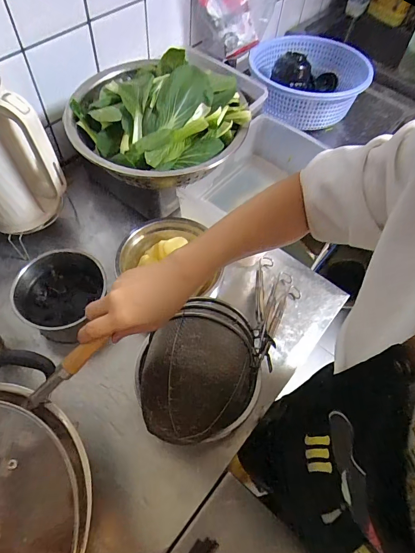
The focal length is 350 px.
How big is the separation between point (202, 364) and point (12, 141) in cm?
45.2

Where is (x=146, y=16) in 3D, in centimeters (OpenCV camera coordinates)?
(-14.5, -61.5, 83.9)

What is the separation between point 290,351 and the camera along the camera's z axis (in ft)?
2.11

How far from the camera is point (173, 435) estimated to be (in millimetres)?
420

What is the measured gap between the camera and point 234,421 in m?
0.51

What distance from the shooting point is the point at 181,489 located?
52.2cm

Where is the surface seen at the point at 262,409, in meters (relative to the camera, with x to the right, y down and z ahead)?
(0.093, 0.224, 0.591)

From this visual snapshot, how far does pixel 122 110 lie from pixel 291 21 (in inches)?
32.21

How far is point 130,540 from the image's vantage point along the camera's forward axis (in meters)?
0.50

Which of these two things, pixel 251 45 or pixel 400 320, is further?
pixel 251 45

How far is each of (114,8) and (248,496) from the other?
38.34 inches

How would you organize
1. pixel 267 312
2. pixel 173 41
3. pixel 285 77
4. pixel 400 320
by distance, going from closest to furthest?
1. pixel 400 320
2. pixel 267 312
3. pixel 285 77
4. pixel 173 41

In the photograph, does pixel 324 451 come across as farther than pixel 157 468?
No

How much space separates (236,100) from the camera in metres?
0.59

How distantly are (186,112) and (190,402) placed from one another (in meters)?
0.44

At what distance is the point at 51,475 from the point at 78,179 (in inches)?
23.86

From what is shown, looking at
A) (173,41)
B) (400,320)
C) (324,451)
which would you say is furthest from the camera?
(173,41)

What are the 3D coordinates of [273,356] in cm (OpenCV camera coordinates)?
(12.0, 14.5, 63.5)

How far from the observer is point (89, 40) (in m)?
0.71

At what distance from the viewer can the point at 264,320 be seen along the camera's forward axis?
0.58m

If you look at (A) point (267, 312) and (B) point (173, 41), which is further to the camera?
(B) point (173, 41)

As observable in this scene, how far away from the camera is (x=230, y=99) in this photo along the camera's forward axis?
1.931ft

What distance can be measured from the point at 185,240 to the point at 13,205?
12.23 inches
